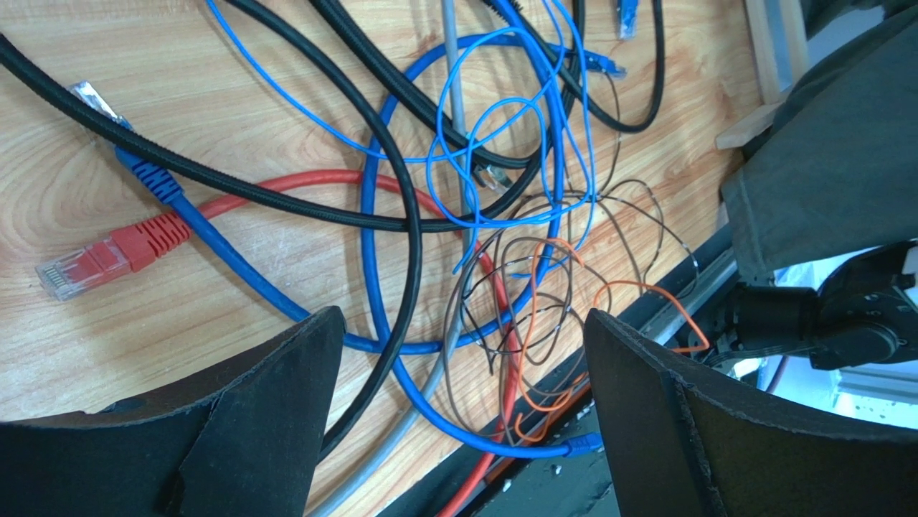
Q1. Determine the physical width of the red plug at [138, 243].
A1. 0.5 inches

Q2. distance camera the red plug at [138, 243]
A2. 6.1 inches

